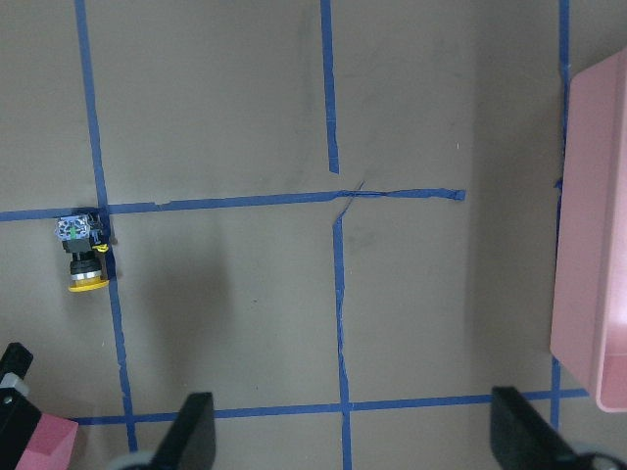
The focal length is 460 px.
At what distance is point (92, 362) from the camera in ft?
1.642

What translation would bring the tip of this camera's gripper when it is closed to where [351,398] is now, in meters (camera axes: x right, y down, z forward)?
(0.028, 0.122, 0.346)

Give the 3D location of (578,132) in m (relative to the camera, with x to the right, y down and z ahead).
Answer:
(0.255, -0.101, 0.439)

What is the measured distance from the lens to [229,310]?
49.2cm

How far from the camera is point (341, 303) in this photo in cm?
49.1

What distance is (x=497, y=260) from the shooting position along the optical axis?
1.589ft

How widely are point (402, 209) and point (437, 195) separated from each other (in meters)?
0.039

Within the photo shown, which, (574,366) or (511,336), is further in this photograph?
(511,336)

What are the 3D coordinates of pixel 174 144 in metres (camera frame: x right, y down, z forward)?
(-0.143, -0.094, 0.465)

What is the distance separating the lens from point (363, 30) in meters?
0.449

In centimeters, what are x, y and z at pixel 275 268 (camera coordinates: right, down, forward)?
(-4.2, 3.4, 48.5)

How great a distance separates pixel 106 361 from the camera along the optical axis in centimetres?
50.0

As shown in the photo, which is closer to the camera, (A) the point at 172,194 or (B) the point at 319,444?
(A) the point at 172,194

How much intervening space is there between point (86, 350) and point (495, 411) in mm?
476

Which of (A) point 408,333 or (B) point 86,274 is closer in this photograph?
(B) point 86,274

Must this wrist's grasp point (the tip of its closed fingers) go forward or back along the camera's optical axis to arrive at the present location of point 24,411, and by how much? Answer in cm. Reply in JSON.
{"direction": "forward", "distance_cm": 16.3}

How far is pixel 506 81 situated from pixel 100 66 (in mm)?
407

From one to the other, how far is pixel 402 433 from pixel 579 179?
1.073ft

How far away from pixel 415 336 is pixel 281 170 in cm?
23.0

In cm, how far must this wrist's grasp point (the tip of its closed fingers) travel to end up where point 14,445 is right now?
28.1

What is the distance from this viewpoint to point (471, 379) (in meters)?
0.504

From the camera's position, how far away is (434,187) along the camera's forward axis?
1.551 feet

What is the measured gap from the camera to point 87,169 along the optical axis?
1.538 ft

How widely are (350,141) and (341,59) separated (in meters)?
0.081

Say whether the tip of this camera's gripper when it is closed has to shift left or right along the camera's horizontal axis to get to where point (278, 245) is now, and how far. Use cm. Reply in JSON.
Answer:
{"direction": "left", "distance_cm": 5.0}
